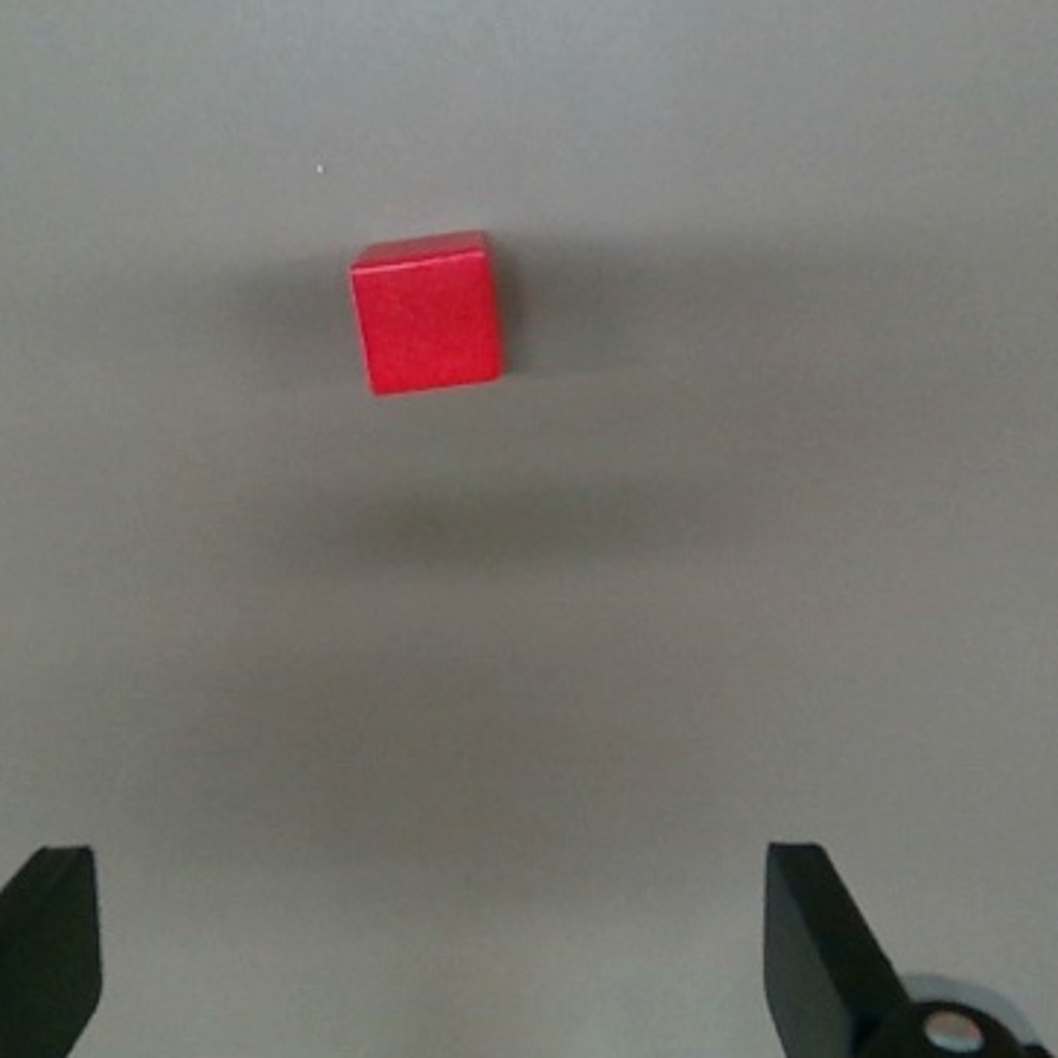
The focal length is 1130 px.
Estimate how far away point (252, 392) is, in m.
0.47
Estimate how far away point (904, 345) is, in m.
0.46
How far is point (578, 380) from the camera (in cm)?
46.5
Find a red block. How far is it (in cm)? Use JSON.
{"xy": [421, 292], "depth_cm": 40.8}
